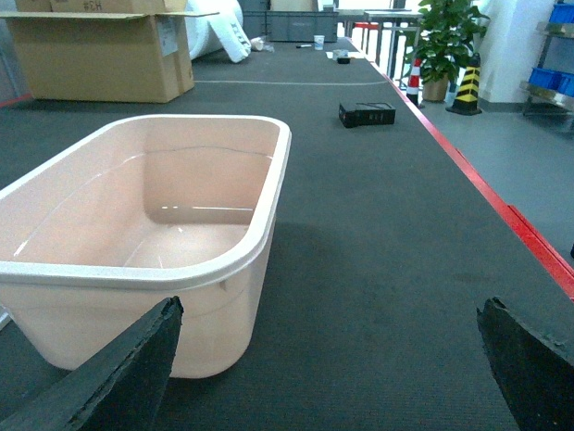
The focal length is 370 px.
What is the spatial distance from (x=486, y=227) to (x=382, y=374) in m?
0.33

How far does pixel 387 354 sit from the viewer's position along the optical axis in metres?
0.35

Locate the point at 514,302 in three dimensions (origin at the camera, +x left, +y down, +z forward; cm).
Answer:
(-25.6, 9.8, 40.8)

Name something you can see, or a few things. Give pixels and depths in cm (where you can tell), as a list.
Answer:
- box (141, 261): 47.1 cm
- striped cone (467, 85)

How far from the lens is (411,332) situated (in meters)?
0.37

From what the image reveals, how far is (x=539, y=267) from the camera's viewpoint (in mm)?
461

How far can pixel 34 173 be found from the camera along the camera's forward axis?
34.4 cm

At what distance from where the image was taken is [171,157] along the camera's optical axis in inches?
20.26

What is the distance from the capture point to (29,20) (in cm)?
110.5

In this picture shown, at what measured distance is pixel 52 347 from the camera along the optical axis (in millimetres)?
295

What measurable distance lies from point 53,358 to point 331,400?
0.767 ft

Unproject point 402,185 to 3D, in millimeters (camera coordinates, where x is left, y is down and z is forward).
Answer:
(-212, -54, 681)

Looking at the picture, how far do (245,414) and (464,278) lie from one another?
30.2 cm

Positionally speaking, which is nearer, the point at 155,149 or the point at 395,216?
the point at 155,149

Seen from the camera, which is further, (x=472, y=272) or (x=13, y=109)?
(x=13, y=109)

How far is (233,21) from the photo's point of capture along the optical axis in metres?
2.00

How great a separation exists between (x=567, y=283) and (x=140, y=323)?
511mm

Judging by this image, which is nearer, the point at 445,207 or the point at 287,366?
the point at 287,366
